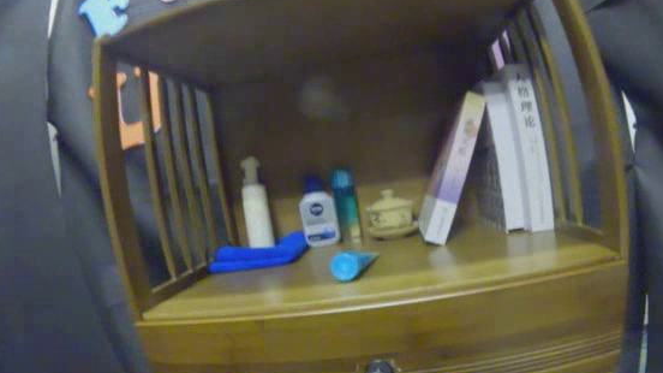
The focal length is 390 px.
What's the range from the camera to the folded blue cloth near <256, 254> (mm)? 576 mm.
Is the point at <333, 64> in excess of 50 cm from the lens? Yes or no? Yes.
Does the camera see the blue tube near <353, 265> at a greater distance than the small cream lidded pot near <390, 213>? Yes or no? No.
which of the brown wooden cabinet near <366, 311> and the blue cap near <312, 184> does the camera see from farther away The blue cap is deeper.
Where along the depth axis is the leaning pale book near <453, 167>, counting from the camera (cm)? Estimated at 51.6 cm.
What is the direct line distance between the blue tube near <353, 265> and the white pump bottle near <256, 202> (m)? It's about 0.313 m.
